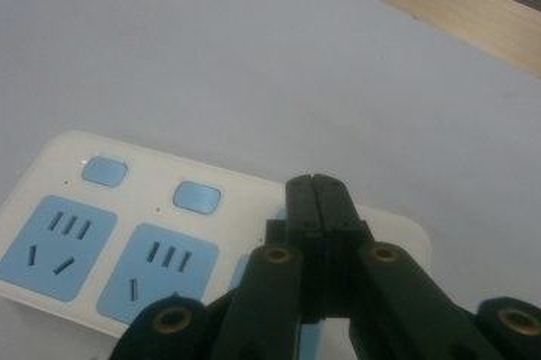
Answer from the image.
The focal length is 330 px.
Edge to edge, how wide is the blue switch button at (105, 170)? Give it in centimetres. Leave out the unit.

1.0

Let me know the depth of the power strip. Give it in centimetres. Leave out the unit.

12.5

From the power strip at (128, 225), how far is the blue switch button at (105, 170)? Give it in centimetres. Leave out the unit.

2.9

